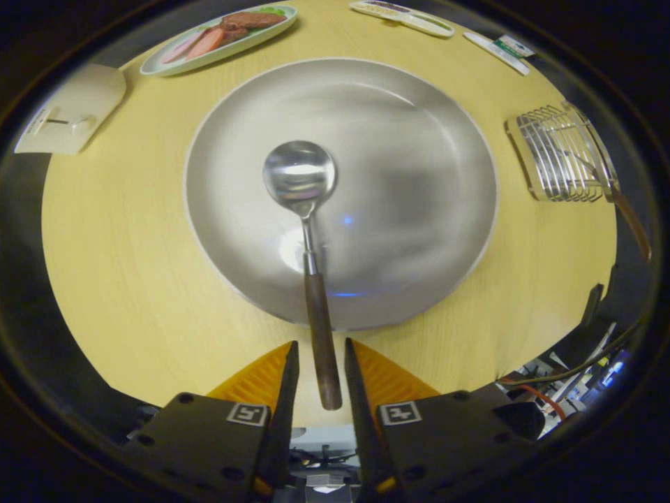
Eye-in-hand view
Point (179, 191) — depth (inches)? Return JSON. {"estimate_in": 5.7}
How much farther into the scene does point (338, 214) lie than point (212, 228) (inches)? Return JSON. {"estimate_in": 0.8}
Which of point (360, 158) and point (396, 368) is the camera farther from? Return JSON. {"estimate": "point (360, 158)"}
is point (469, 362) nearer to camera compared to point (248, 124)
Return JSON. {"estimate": false}
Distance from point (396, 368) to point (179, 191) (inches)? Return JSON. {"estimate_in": 8.0}
